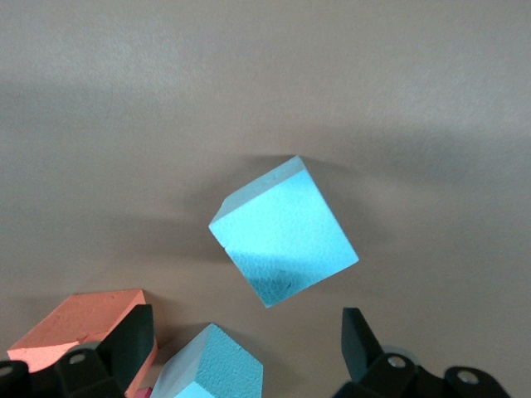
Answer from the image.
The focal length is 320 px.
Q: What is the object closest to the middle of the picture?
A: It is a light blue block.
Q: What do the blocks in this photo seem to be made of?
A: Foam or a similar material
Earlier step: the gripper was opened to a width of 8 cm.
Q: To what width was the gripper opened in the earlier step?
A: It was opened to 8 cm.
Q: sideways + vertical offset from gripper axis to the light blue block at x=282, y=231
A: 0.7 in right, 1.8 in up
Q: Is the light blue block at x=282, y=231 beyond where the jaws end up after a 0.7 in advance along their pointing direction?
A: no
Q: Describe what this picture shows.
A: Two light blue blocks and an orange-red block sit on a plain grey surface, with the black fingers of a gripper at the bottom edge.
